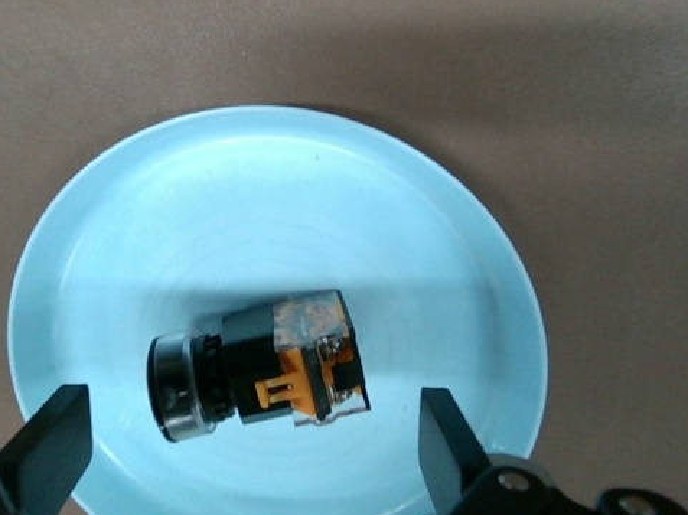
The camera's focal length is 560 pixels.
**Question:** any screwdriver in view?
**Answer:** No, there's no screwdriver in view.

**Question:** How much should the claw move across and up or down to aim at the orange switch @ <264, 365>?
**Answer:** Adjust 3 millimeters right and 13 millimeters up.

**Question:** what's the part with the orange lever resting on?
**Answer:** It's resting on a light blue plate.

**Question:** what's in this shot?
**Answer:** A black push-button style switch with orange and clear plastic parts lies on a light blue plate on a brown surface, with two dark gripper fingers at the bottom edge.

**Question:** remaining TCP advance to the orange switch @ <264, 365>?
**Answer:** About 8 millimeters along the axis.

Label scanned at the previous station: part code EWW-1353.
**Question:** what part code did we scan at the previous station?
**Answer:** EWW-1353

